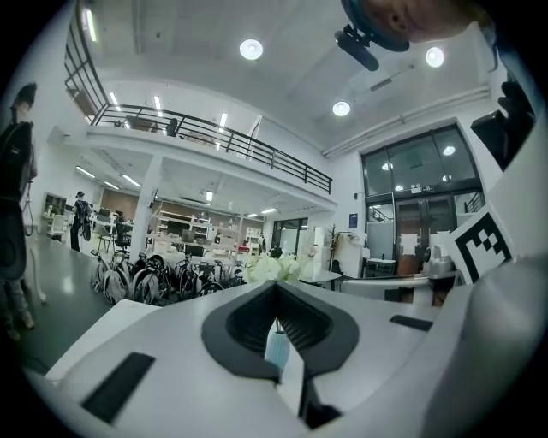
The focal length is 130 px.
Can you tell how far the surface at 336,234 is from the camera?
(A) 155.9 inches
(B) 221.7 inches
A
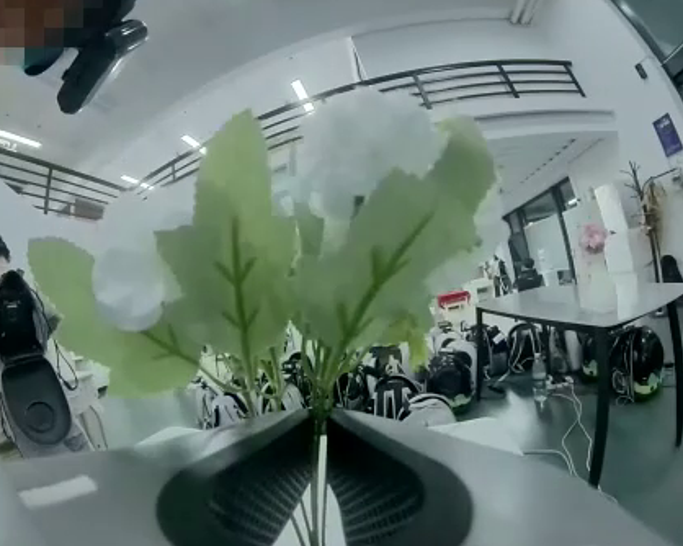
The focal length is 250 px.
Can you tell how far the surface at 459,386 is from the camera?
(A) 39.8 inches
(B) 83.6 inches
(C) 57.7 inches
C
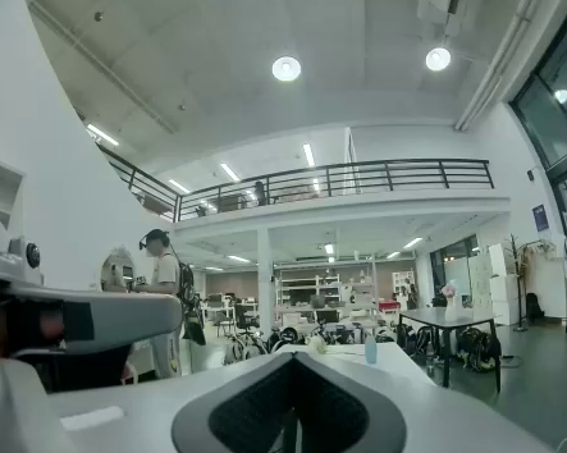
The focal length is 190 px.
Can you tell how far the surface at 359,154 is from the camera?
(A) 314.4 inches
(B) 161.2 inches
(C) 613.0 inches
B
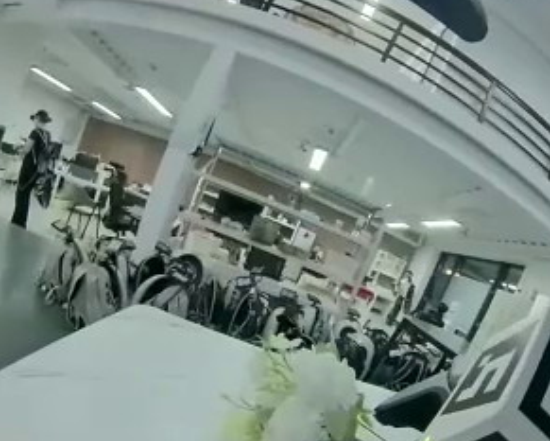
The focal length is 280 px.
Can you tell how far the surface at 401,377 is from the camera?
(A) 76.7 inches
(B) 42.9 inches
A
